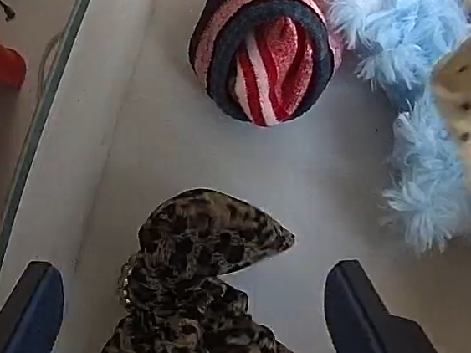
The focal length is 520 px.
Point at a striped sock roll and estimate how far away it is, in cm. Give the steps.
Location: (266, 43)
Edge pixels: (196, 22), (333, 75)
Apparent size = √((333 − 196)² + (75 − 22)²) = 147 px
True size ≈ 6.2 cm
Depth = focal length × true size ÷ apparent size = 520 × 6.2 ÷ 147 = 21.9 cm
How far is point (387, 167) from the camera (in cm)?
22.7
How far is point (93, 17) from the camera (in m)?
0.154
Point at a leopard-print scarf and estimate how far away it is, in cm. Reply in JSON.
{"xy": [197, 315], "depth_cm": 18.0}
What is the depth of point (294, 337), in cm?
21.0
